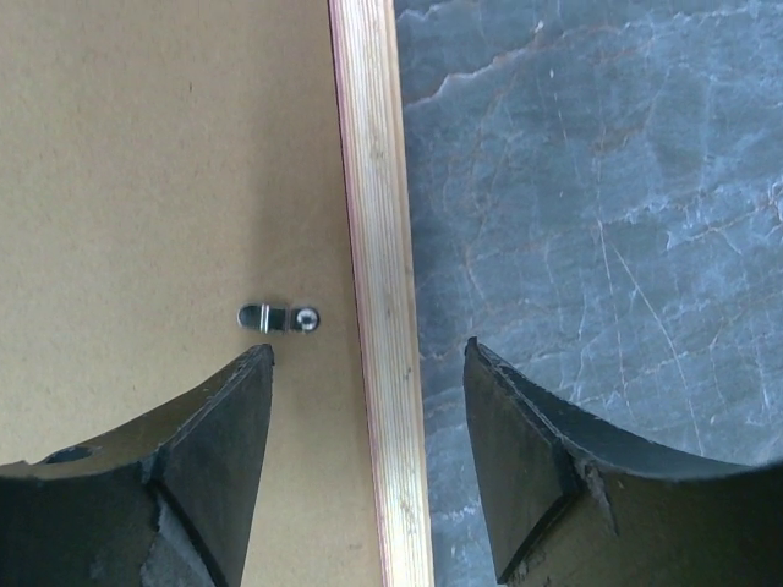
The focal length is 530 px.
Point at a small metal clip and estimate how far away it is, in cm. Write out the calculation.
Pixel: (262, 317)
Edge pixels: (237, 318), (318, 318)
Size in the image = 318 − 237 = 81 px
Actual size ≈ 2.3 cm
Depth = focal length × actual size ÷ size in the image = 530 × 2.3 ÷ 81 = 15.0 cm
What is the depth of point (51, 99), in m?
0.133
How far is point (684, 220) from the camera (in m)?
0.183
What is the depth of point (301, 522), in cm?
17.1
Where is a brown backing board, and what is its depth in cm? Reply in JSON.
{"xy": [99, 182], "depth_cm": 13.8}
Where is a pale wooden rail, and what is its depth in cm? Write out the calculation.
Pixel: (399, 514)
Edge pixels: (356, 295), (414, 290)
Size in the image = √((414 − 356)² + (295 − 290)²) = 58 px
Actual size ≈ 1.7 cm
Depth = focal length × actual size ÷ size in the image = 530 × 1.7 ÷ 58 = 15.5 cm
